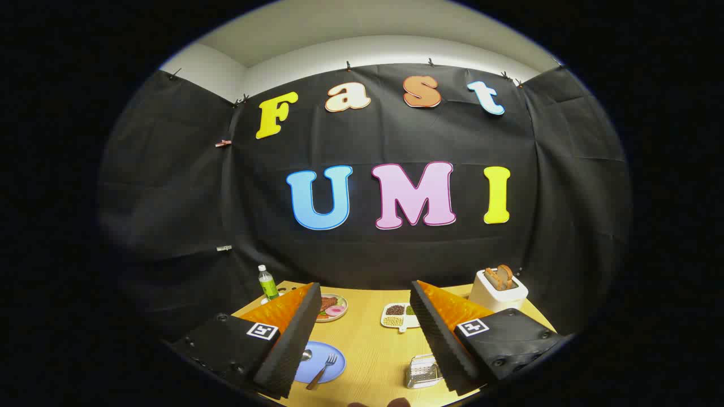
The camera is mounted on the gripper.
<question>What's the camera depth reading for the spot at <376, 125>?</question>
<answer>75.6 cm.</answer>
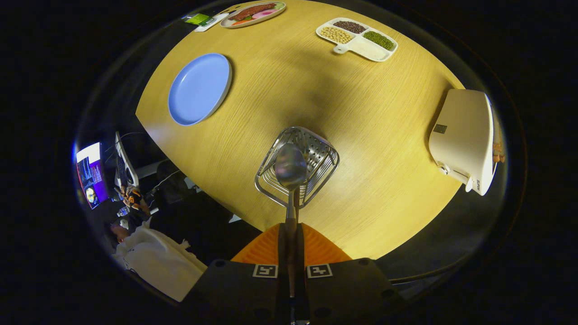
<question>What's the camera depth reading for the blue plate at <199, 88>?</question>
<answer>24.9 cm.</answer>
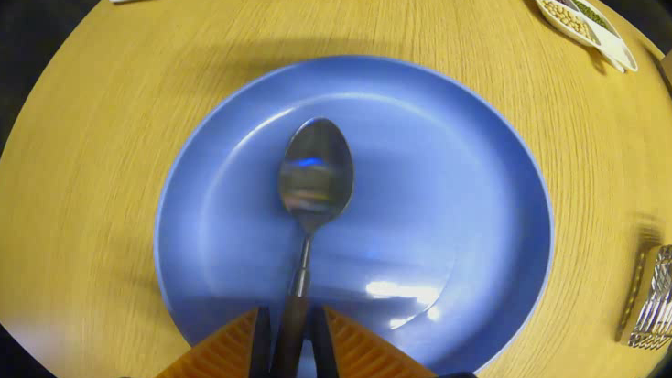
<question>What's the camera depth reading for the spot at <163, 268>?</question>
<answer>12.9 cm.</answer>
